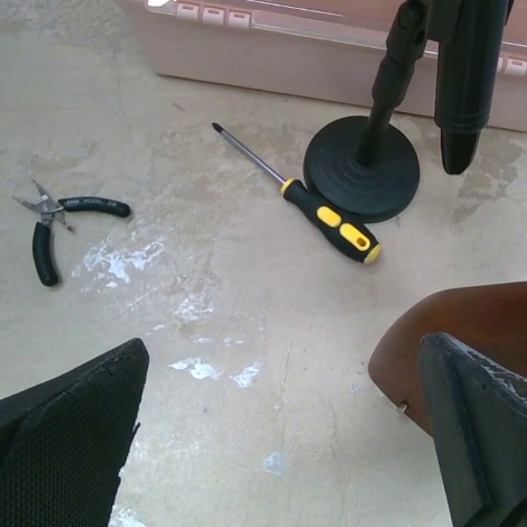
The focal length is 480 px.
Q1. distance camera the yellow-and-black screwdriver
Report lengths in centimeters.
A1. Maybe 40.6 cm.

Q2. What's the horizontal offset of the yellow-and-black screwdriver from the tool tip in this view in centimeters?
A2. Roughly 3.3 cm to the right.

